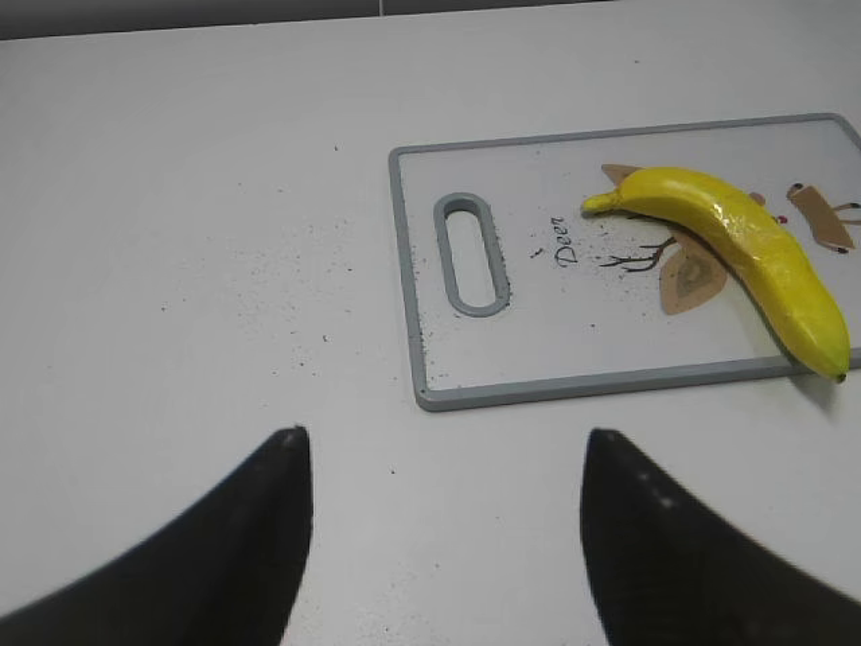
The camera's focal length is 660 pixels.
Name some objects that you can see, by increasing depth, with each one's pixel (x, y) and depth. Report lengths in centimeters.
yellow banana: [774, 268], 38.9 cm
white cutting board: [572, 325], 40.0 cm

